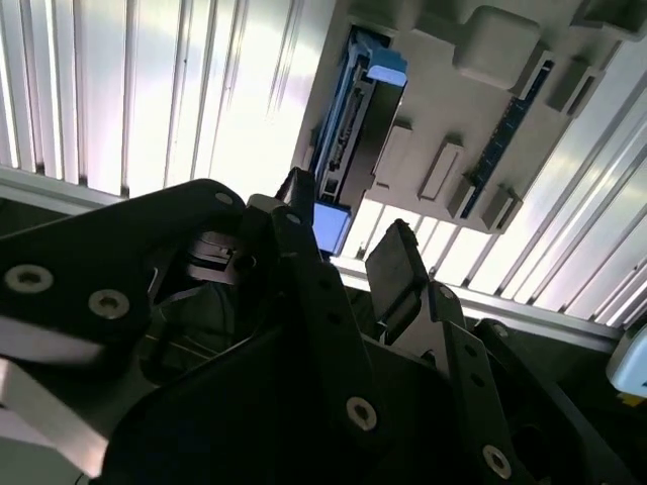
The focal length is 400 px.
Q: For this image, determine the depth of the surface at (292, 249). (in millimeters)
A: 100
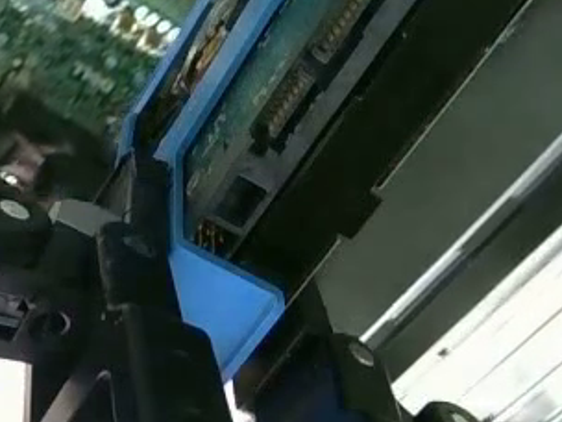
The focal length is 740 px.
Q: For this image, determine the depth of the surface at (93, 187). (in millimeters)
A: 362
